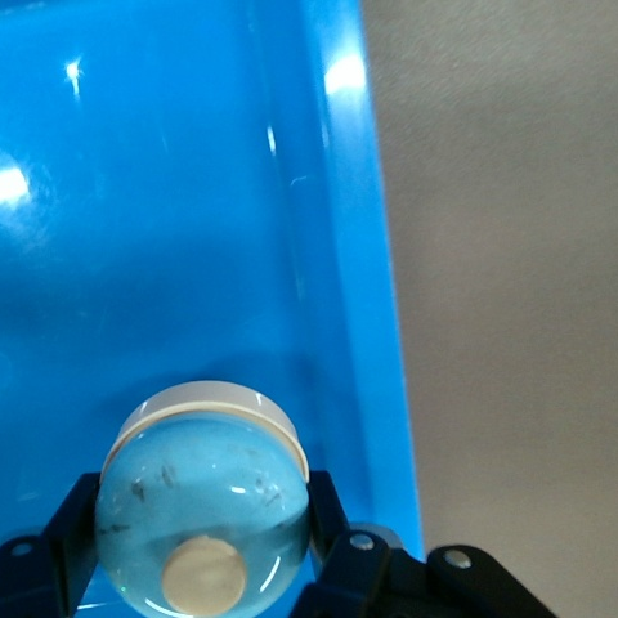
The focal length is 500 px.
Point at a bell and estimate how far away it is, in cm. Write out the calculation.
Position in the image: (205, 495)
Endpoints: (97, 499), (308, 499)
Apparent span = 308 − 97 = 211 px
Actual span ≈ 5.4 cm
Depth = focal length × actual span / apparent span = 500 × 5.4 / 211 = 12.8 cm
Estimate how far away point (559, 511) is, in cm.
19.5
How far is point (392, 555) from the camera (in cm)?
11.1
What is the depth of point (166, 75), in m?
0.153
